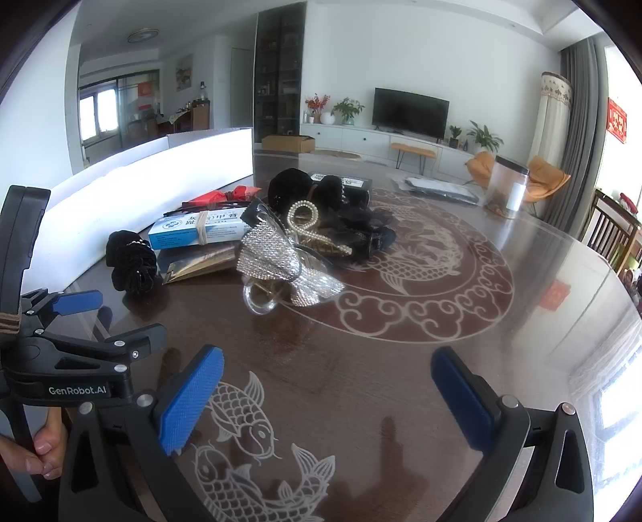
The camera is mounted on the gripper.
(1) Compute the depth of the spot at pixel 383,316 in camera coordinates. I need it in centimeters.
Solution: 19 centimeters
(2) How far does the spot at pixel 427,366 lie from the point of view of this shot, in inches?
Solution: 6 inches
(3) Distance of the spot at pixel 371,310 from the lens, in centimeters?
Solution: 20 centimeters
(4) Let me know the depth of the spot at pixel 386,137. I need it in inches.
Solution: 97 inches
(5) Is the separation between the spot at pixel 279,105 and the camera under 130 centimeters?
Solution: no
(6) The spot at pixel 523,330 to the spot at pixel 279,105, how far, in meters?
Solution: 3.74 meters
